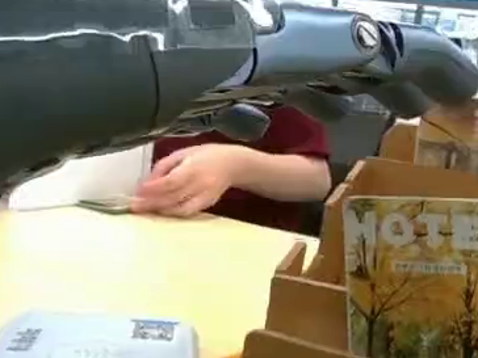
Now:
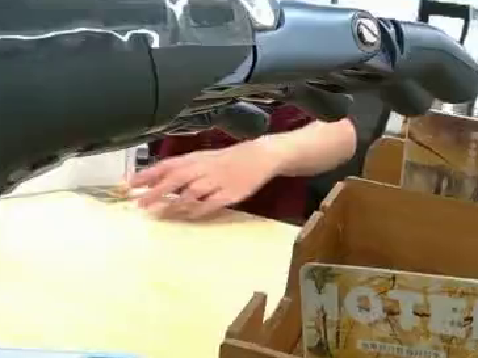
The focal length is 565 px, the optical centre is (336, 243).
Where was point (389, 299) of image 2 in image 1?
[418, 222]
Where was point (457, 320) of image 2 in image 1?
[475, 236]
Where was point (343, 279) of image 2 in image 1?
[380, 208]
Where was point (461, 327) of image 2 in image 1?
out of view
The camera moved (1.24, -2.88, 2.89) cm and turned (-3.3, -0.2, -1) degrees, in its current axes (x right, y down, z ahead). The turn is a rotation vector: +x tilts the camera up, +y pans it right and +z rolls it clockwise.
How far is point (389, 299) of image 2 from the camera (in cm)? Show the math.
Match in image 1: (418, 222)
Lens distortion: small
With the camera's turn undone = (418, 222) rotated by (3.3, 0.2, 1) degrees = (421, 191)
Shift in y = 191 - 299 = -108 px
Pixels from centre = 191 - 243 = -52 px
Depth = (focal length * move down - pixels from centre * move ahead) / shift = (565 * (-2.88) - (-52) * 2.89) / (-108) = (-1627.2 - (-150.28)) / (-108) = -1476.92 / (-108) = 13.7 cm
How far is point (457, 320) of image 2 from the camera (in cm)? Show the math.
Match in image 1: (475, 236)
Lens distortion: small
With the camera's turn undone = (475, 236) rotated by (3.3, 0.2, 1) degrees = (478, 206)
Shift in y = 206 - 320 = -114 px
Pixels from centre = 206 - 243 = -37 px
Depth = (focal length * move down - pixels from centre * move ahead) / shift = (565 * (-2.88) - (-37) * 2.89) / (-114) = (-1627.2 - (-106.93)) / (-114) = -1520.27 / (-114) = 13.3 cm
